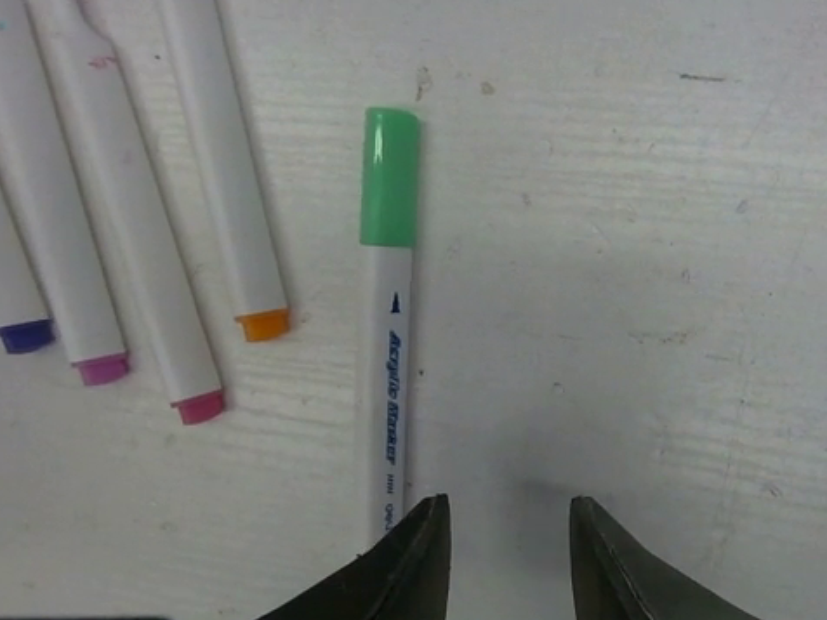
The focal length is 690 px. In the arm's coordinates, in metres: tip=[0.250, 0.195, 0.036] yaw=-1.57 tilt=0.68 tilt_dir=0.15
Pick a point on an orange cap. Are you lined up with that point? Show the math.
Orange cap: pixel (266, 323)
Where the gripper would land if lowered straight down: (520, 453)
Gap right in the image ≈ -0.061 m
Gap up in the image ≈ 0.033 m
Image right, in the arm's axes = (cos(yaw), sin(yaw)) = (cos(-1.57), sin(-1.57)) = (0.001, -1.000)
Image up, in the arm's axes = (-sin(yaw), cos(yaw)) = (1.000, 0.001)
Move = gap right × image right + gap up × image up = -0.061 × (0.001, -1.000) + 0.033 × (1.000, 0.001) = (0.033, 0.061) m
Target = tip + move = (0.250, 0.195) + (0.033, 0.061) = (0.283, 0.256) m
Length of the move = √(0.033² + 0.061²) = 0.069 m
Lined up (within 0.02 m)? 0.069 ≥ 0.02, so no
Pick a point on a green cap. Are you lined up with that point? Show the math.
Green cap: pixel (390, 165)
Where the gripper would land if lowered straight down: (520, 453)
Gap right in the image ≈ -0.029 m
Gap up in the image ≈ 0.069 m
Image right, in the arm's axes = (cos(yaw), sin(yaw)) = (cos(-1.57), sin(-1.57)) = (0.001, -1.000)
Image up, in the arm's axes = (-sin(yaw), cos(yaw)) = (1.000, 0.001)
Move = gap right × image right + gap up × image up = -0.029 × (0.001, -1.000) + 0.069 × (1.000, 0.001) = (0.069, 0.029) m
Target = tip + move = (0.250, 0.195) + (0.069, 0.029) = (0.319, 0.224) m
Length of the move = √(0.069² + 0.029²) = 0.075 m
Lined up (within 0.02 m)? 0.075 ≥ 0.02, so no
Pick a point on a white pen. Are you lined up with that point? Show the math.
White pen: pixel (105, 122)
Where the gripper would land if lowered straight down: (520, 453)
Gap right in the image ≈ -0.098 m
Gap up in the image ≈ 0.081 m
Image right, in the arm's axes = (cos(yaw), sin(yaw)) = (cos(-1.57), sin(-1.57)) = (0.001, -1.000)
Image up, in the arm's axes = (-sin(yaw), cos(yaw)) = (1.000, 0.001)
Move = gap right × image right + gap up × image up = -0.098 × (0.001, -1.000) + 0.081 × (1.000, 0.001) = (0.081, 0.098) m
Target = tip + move = (0.250, 0.195) + (0.081, 0.098) = (0.331, 0.293) m
Length of the move = √(0.081² + 0.098²) = 0.127 m
Lined up (within 0.02 m)? 0.127 ≥ 0.02, so no
